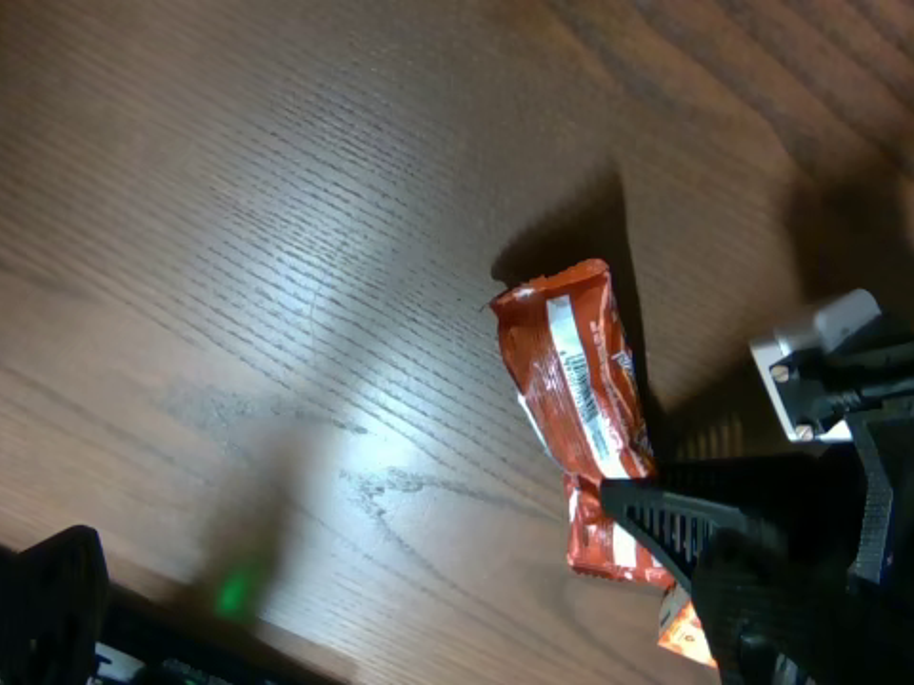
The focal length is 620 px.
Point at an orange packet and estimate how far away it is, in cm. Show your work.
Position in the image: (568, 358)
Edges: (546, 445), (641, 420)
Size in pixels = √((641 - 546)² + (445 - 420)²) = 98 px
True size ≈ 4.0 cm
Depth = focal length · true size / size in pixels = 620 · 4.0 / 98 = 25.3 cm
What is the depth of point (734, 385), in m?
0.265
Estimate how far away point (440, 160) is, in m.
0.239
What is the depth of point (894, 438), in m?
0.178
